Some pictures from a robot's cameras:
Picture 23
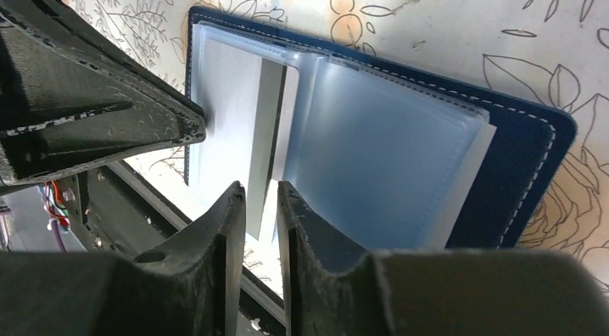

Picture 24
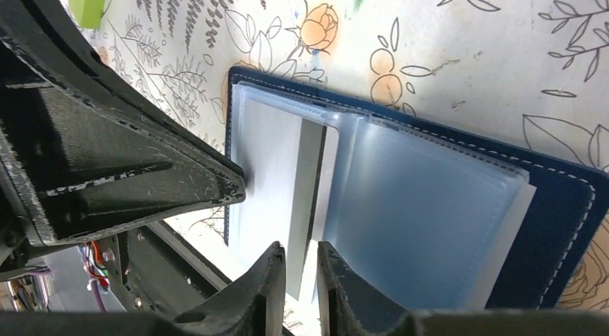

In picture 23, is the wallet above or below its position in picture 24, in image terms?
above
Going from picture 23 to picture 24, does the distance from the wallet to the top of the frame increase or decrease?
increase
